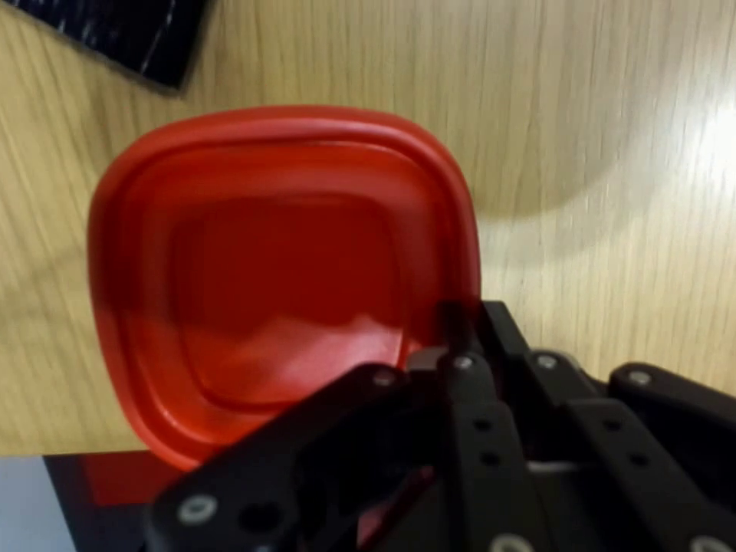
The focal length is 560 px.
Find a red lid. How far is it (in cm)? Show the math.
Location: (283, 248)
Edge pixels: (99, 335), (455, 163)
Apparent size = √((455 − 99)² + (335 − 163)²) = 395 px
Real size ≈ 12.0 cm
Distance from the camera = focal length × real size ÷ apparent size = 560 × 12.0 ÷ 395 = 17.0 cm
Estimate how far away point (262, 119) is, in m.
0.153
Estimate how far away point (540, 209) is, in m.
0.261
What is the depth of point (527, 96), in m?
0.242
